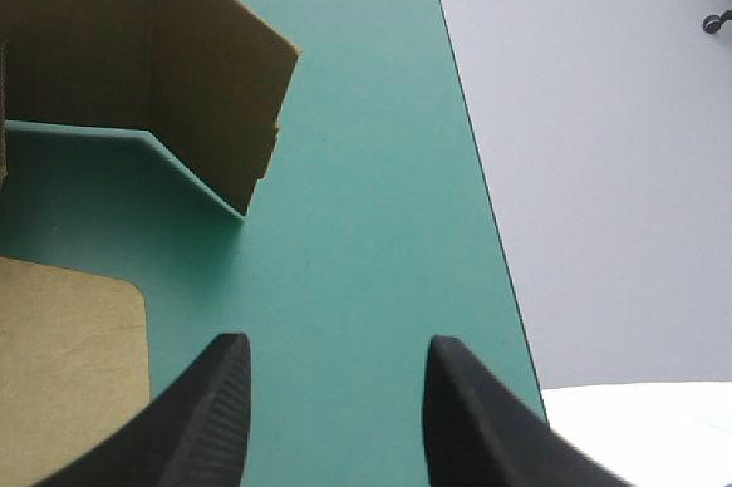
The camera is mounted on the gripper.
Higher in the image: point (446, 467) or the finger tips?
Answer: the finger tips
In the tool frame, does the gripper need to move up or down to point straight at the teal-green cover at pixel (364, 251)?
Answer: down
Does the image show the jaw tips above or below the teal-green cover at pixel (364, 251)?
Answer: below
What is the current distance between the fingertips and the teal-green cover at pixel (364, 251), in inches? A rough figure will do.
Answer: 12
